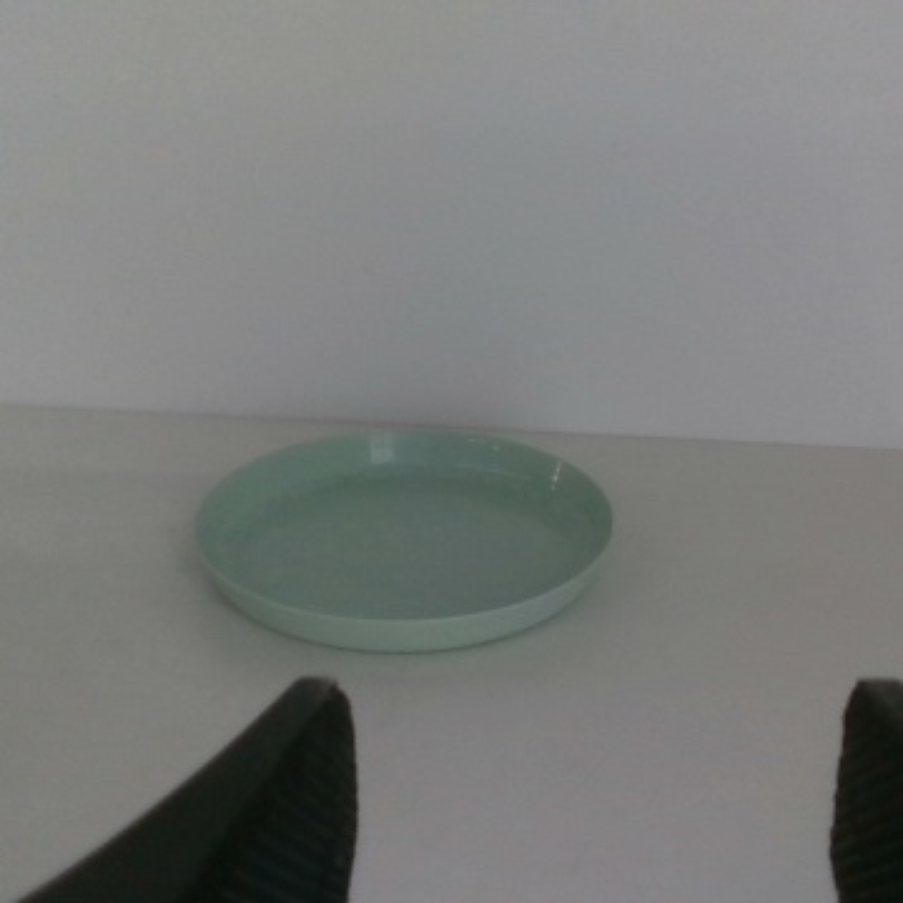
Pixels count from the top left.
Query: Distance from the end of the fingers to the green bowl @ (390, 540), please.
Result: Roughly 0.416m.
